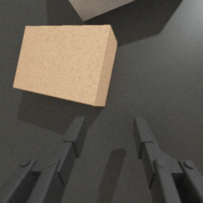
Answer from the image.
The camera's distance to the spot at pixel (28, 29) is greater than its distance to the spot at pixel (183, 111) by 4.7 cm.
The distance between the lens and the box @ (67, 62) is 12.8 cm.
The range from the camera to the spot at pixel (46, 110) is 18.1 cm.
From where the picture was taken, the spot at pixel (112, 59) is about 13.6 cm away.
The camera is separated from the spot at pixel (46, 94) by 13.7 cm.
The distance from the camera to the spot at pixel (156, 52) is 12.3 cm.
